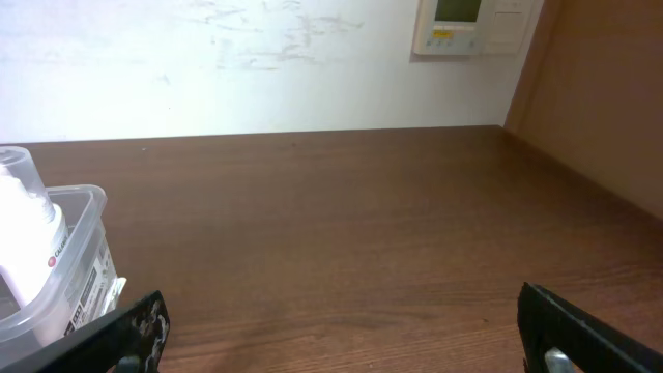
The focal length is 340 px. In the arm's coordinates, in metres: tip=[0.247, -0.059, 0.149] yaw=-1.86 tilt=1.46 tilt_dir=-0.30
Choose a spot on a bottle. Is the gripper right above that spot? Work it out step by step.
Bottle: at (33, 224)
Spot straight below the gripper: below the picture
Offset right in the picture ~ -0.178 m
Offset up in the picture ~ 0.097 m
Picture right, in the arm's axes = (cos(yaw), sin(yaw)) = (cos(-1.86), sin(-1.86)) = (-0.285, -0.958)
Picture up, in the arm's axes = (-sin(yaw), cos(yaw)) = (0.958, -0.285)
Move = offset right * picture right + offset up * picture up = -0.178 * (-0.285, -0.958) + 0.097 * (0.958, -0.285) = (0.144, 0.143) m
Target = tip + move = (0.247, -0.059) + (0.144, 0.143) = (0.391, 0.084) m
Length of the move = sqrt(0.144**2 + 0.143**2) = 0.203 m
Lined up (within 0.02 m)? 0.203 >= 0.02, so no
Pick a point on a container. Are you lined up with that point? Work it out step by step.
Container: at (79, 294)
Spot straight below the gripper: below the picture
Offset right in the picture ~ -0.154 m
Offset up in the picture ~ 0.082 m
Picture right, in the arm's axes = (cos(yaw), sin(yaw)) = (cos(-1.86), sin(-1.86)) = (-0.285, -0.958)
Picture up, in the arm's axes = (-sin(yaw), cos(yaw)) = (0.958, -0.285)
Move = offset right * picture right + offset up * picture up = -0.154 * (-0.285, -0.958) + 0.082 * (0.958, -0.285) = (0.122, 0.124) m
Target = tip + move = (0.247, -0.059) + (0.122, 0.124) = (0.369, 0.065) m
Length of the move = sqrt(0.122**2 + 0.124**2) = 0.174 m
Lined up (within 0.02 m)? 0.174 >= 0.02, so no
